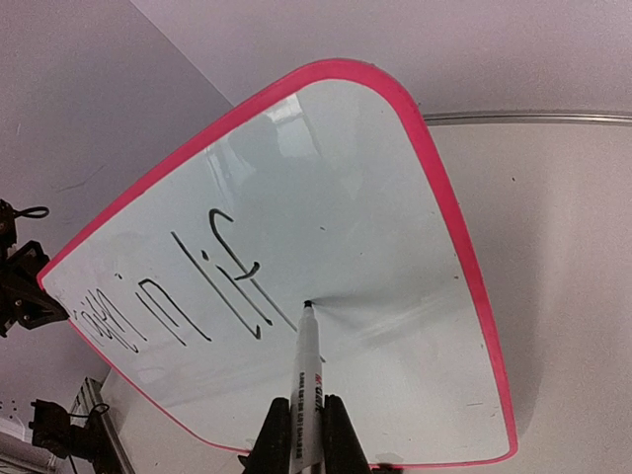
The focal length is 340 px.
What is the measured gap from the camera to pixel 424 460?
0.698ft

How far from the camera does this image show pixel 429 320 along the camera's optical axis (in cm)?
12.9

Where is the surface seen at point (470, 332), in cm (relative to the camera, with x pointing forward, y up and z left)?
(12.6, -3.9, -6.6)

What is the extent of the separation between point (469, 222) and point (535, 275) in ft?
0.328

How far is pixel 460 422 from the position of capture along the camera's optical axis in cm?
16.7

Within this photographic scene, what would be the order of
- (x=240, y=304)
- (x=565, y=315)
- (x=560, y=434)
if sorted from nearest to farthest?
(x=240, y=304), (x=560, y=434), (x=565, y=315)

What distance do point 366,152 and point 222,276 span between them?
89 mm

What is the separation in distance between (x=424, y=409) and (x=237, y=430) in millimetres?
190

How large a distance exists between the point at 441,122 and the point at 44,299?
0.552 metres

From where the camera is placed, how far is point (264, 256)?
13.6 cm

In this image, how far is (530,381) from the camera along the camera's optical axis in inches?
8.84

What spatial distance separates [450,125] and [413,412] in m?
0.412

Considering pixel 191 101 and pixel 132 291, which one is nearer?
pixel 132 291

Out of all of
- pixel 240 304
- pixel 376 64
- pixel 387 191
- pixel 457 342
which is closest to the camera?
pixel 387 191

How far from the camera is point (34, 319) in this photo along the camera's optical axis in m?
0.268

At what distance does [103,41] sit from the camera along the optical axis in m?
0.557

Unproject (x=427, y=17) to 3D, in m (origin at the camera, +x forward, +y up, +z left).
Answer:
(0.364, 0.288, -0.154)

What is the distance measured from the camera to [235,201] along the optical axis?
0.125 metres

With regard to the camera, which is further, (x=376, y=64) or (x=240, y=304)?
(x=376, y=64)

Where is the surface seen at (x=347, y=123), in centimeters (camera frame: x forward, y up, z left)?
(9.5, 3.3, -1.1)

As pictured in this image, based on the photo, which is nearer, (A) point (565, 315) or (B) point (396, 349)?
(B) point (396, 349)

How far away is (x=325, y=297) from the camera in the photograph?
0.139 meters

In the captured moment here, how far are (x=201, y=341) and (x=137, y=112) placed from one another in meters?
0.645
